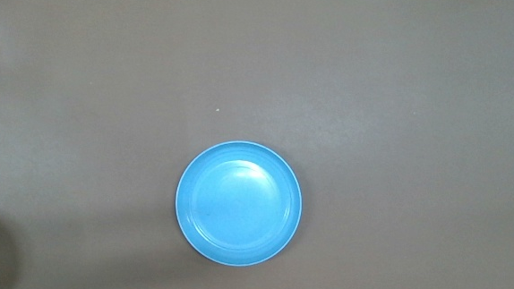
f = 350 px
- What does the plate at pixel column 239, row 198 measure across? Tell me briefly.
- Side to side, the width of the plate at pixel column 239, row 198 is about 0.197m.
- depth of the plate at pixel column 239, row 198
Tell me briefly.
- The estimated depth of the plate at pixel column 239, row 198 from the camera is 0.558m.
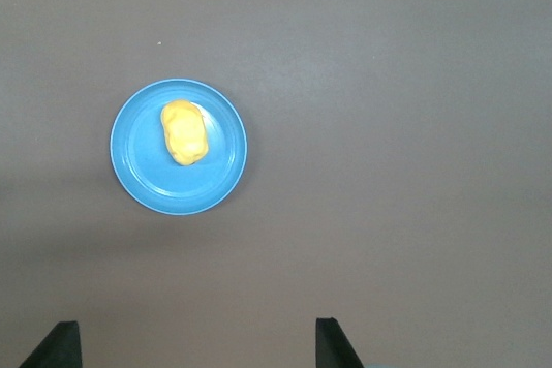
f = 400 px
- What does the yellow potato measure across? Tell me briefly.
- Side to side, the width of the yellow potato is about 0.057m.
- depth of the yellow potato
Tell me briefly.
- The estimated depth of the yellow potato from the camera is 0.550m.
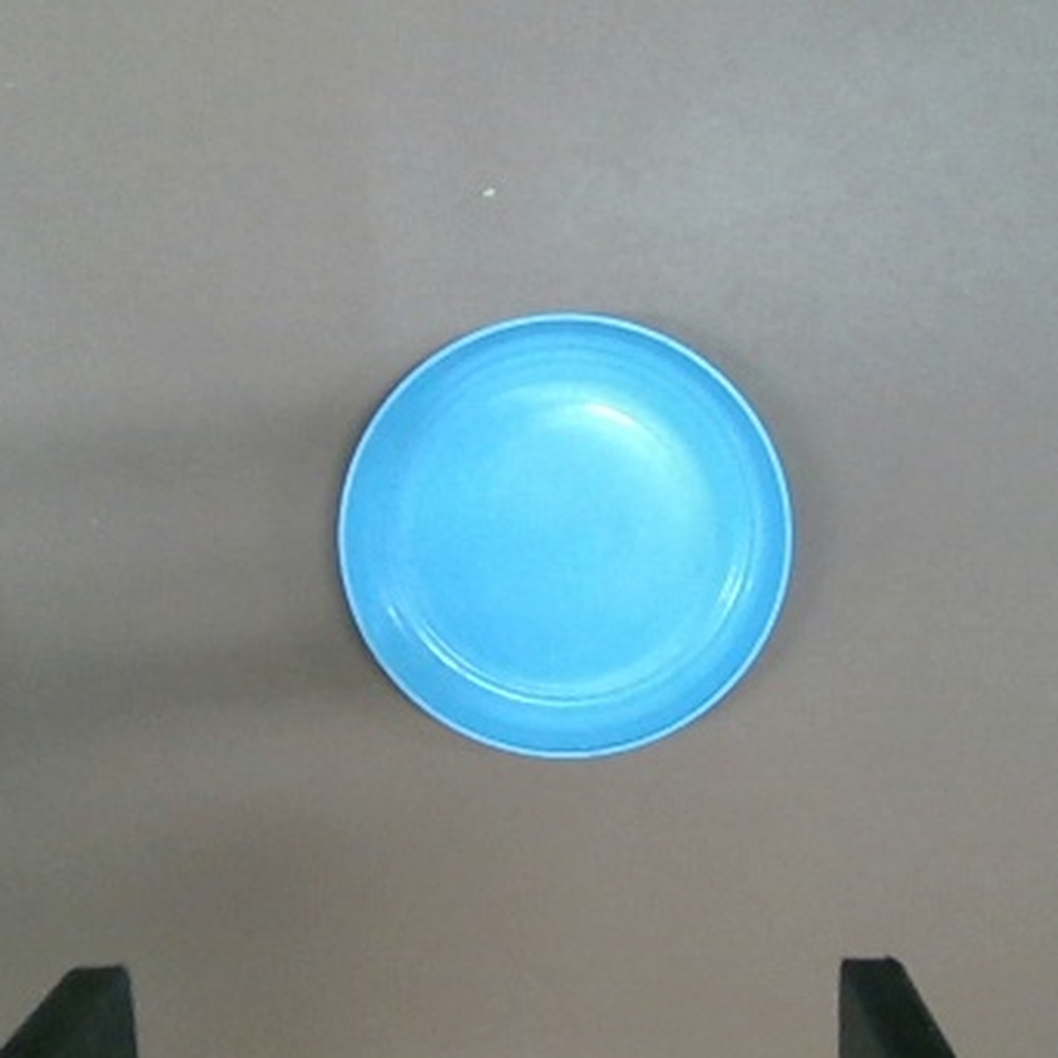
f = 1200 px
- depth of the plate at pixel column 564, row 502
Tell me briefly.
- The estimated depth of the plate at pixel column 564, row 502 from the camera is 0.534m.
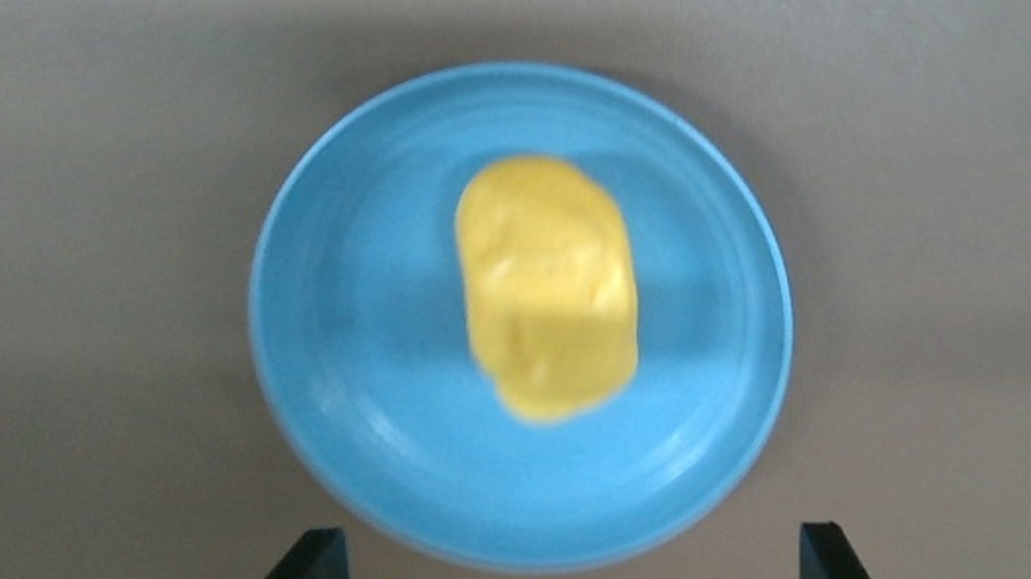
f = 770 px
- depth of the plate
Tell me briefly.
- The estimated depth of the plate from the camera is 0.308m.
